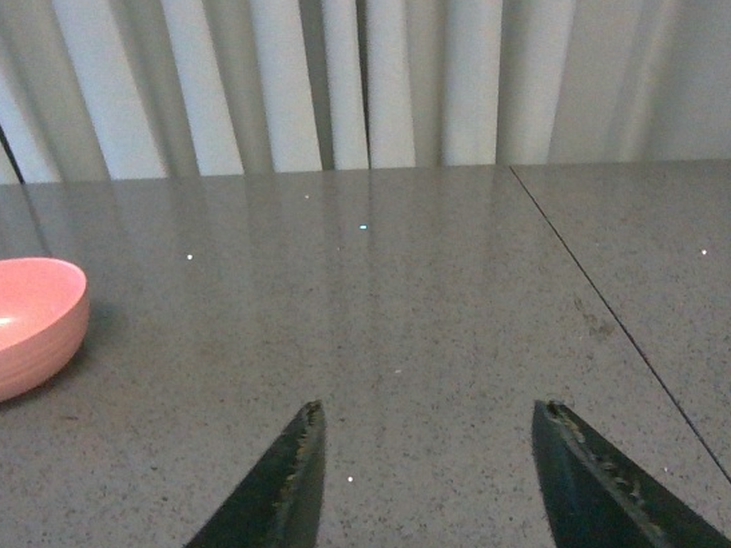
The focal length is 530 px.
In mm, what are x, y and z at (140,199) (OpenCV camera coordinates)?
(-268, -88, 639)

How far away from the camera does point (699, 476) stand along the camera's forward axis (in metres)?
0.267

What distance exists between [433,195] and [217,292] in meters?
0.287

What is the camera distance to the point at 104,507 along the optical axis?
0.263 meters

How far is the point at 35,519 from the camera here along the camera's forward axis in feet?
0.847

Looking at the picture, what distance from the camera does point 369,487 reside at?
26.7cm

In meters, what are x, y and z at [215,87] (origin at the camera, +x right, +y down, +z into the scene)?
(-0.181, -0.225, 0.651)

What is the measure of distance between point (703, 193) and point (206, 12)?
605 millimetres

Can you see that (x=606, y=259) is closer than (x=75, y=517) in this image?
No

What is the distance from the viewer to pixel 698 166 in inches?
26.91

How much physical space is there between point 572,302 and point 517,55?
376 mm

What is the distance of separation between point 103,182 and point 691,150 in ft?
2.560

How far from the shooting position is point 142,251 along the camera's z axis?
0.519 m

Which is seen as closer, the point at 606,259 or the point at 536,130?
the point at 606,259

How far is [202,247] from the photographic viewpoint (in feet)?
1.707

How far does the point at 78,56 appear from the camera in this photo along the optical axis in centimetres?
62.9

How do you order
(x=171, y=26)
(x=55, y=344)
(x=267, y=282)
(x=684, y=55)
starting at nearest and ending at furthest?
(x=55, y=344) < (x=267, y=282) < (x=171, y=26) < (x=684, y=55)
